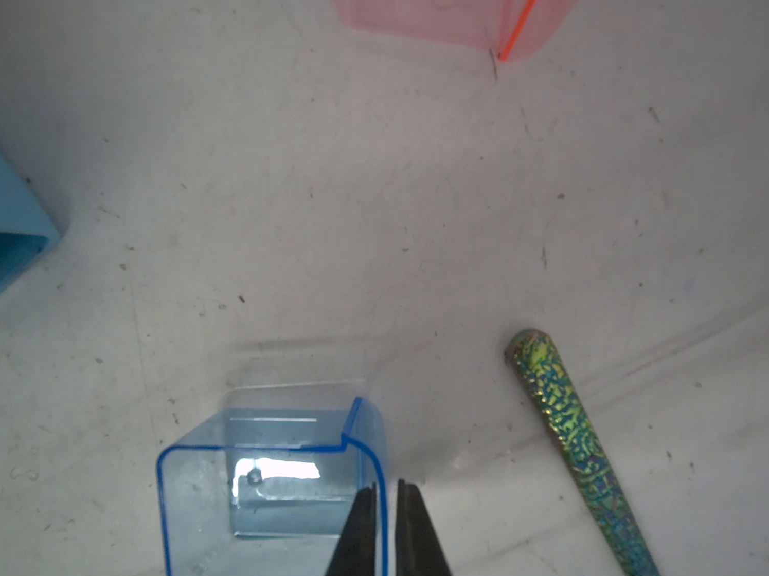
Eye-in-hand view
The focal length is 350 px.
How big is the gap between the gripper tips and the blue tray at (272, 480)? approximately 4.3 centimetres
